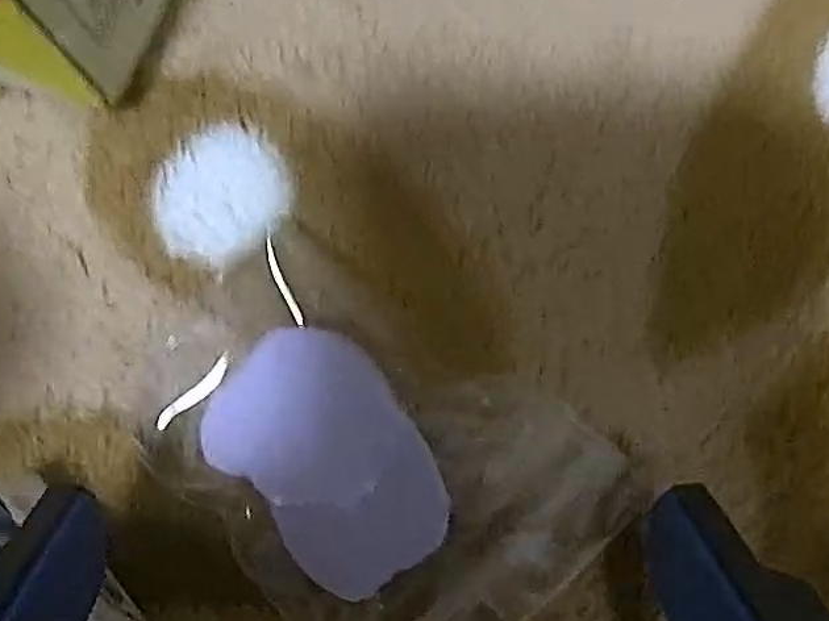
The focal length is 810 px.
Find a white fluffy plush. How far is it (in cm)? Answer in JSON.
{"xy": [223, 191], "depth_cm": 14.8}
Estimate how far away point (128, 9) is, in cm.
14.2
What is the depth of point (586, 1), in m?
0.149
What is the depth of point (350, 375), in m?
0.124
